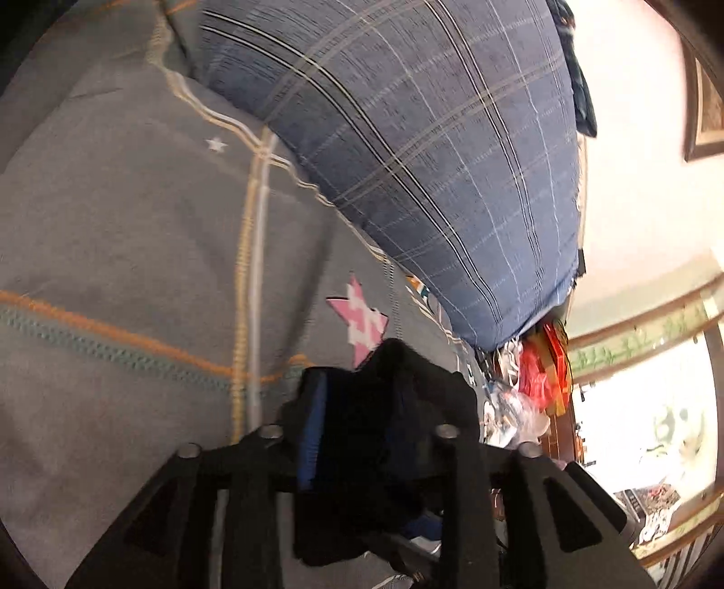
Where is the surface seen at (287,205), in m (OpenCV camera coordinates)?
(-0.065, -0.089, 0.233)

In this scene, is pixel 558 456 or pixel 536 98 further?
pixel 558 456

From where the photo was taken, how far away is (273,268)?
0.193 meters

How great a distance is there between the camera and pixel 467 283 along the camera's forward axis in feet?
1.788

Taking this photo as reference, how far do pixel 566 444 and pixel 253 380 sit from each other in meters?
1.774

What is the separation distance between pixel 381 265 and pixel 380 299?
6.4cm

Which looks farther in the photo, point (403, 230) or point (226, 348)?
point (403, 230)

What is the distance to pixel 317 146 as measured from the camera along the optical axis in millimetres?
271

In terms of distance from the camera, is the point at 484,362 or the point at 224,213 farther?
the point at 484,362

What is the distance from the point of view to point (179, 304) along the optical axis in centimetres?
12.4

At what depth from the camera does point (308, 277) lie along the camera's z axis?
0.741 feet

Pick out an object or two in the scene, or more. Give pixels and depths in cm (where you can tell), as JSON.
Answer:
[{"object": "bedspread", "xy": [136, 227], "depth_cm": 10.9}, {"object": "black pants", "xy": [389, 376]}]

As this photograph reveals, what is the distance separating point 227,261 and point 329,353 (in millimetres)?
104

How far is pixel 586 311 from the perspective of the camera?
4.331ft

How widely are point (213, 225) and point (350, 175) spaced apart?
0.205m

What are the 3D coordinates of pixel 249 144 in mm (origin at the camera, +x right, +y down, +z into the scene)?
(-102, -148, 211)

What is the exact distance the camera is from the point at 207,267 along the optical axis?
0.477 ft

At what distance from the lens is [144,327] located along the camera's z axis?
0.338 ft
